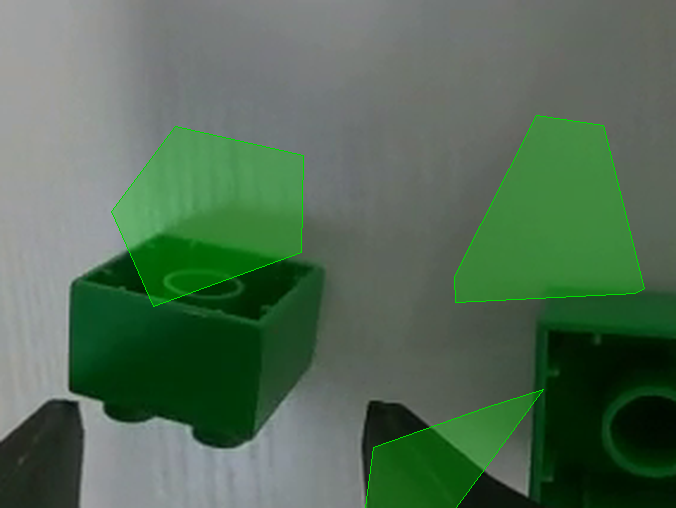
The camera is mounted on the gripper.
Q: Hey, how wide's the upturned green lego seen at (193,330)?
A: 4.0 centimetres
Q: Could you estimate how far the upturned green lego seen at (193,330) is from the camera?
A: Somewhere near 13.8 centimetres.
